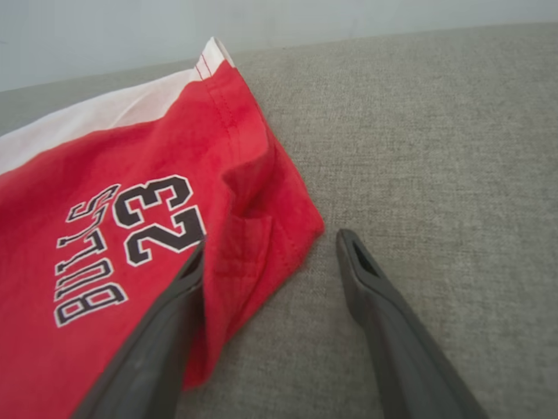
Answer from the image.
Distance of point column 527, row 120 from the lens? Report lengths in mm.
Point column 527, row 120 sits about 126 millimeters away.
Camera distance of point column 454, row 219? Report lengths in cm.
About 10.2 centimeters from the camera.
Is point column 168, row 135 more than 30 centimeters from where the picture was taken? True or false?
False.
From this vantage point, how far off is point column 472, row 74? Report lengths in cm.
The depth is 15.2 centimeters.
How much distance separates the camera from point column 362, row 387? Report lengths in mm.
Looks like 77 millimeters.
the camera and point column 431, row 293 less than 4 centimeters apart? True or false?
False.
